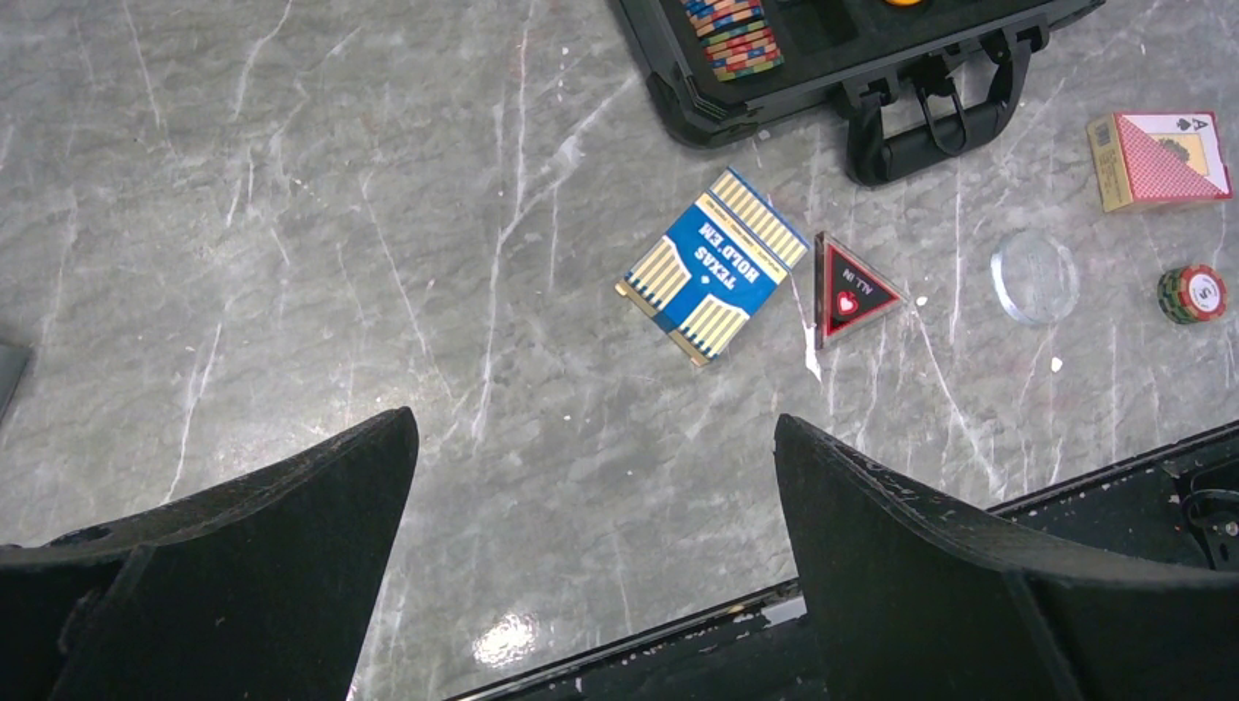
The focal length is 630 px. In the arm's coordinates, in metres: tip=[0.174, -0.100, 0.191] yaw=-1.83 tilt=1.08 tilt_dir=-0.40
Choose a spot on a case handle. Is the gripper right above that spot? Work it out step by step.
Case handle: at (884, 159)
Where the gripper would land: (517, 448)
Error right in the image ≈ 0.209 m
Error up in the image ≈ 0.172 m
Image right, in the arm's axes = (cos(yaw), sin(yaw)) = (cos(-1.83), sin(-1.83)) = (-0.256, -0.967)
Image up, in the arm's axes = (-sin(yaw), cos(yaw)) = (0.967, -0.256)
Move = error right · image right + error up · image up = 0.209 · (-0.256, -0.967) + 0.172 · (0.967, -0.256) = (0.113, -0.246) m
New position = tip + move = (0.174, -0.100) + (0.113, -0.246) = (0.287, -0.346) m
Length of the move = √(0.113² + (-0.246)²) = 0.271 m
Lined up (within 0.02 m)? 0.271 ≥ 0.02, so no
